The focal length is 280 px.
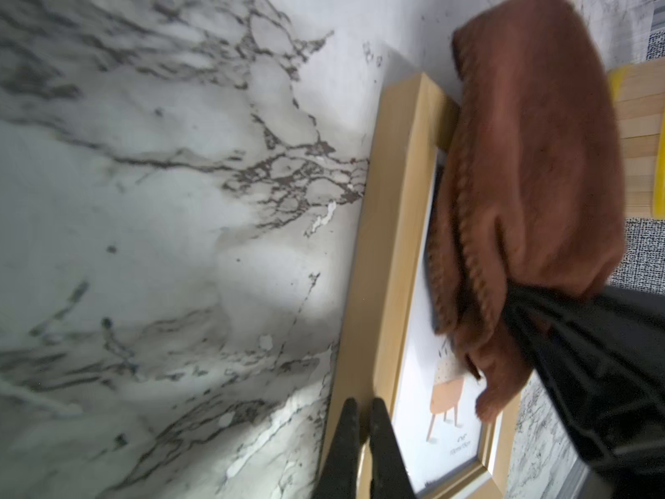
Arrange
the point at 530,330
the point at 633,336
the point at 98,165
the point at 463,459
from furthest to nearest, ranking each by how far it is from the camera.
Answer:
the point at 463,459 > the point at 530,330 > the point at 633,336 > the point at 98,165

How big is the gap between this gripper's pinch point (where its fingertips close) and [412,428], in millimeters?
39

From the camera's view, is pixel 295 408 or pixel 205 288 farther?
pixel 295 408

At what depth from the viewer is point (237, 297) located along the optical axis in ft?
0.272

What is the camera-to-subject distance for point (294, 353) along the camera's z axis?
0.316 feet

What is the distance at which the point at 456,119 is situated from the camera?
0.330 feet

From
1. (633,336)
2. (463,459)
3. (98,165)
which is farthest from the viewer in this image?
(463,459)

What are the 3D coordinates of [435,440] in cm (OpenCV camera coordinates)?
(4.9, 8.4, 12.8)

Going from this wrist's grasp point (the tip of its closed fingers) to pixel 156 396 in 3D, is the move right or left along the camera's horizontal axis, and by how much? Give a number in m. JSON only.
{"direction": "left", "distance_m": 0.053}

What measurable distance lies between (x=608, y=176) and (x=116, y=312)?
0.153 m

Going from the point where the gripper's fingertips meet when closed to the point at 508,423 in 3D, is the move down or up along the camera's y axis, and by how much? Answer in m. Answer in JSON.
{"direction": "down", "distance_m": 0.053}

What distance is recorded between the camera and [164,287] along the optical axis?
73 mm

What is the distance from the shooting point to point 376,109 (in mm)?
101

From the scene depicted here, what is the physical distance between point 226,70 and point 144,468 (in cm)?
9.8

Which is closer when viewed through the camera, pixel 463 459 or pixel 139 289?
pixel 139 289

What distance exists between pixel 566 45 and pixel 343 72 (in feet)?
0.252

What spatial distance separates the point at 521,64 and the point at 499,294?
0.245 ft

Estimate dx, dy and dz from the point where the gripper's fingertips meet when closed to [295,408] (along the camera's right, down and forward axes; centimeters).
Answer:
(-2.0, 0.1, 0.6)

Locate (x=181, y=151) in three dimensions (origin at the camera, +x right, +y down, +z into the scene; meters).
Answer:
(-0.036, -0.022, 0.071)

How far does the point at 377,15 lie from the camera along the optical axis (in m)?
0.097

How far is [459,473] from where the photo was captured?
14.9cm

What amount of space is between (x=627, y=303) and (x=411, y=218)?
0.257 feet

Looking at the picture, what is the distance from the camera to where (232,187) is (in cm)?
7.8

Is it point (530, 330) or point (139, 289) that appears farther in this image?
point (530, 330)

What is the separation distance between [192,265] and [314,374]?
5.6 centimetres

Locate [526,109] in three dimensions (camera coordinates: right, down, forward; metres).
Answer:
(0.069, -0.046, 0.094)

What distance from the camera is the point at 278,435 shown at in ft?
0.320
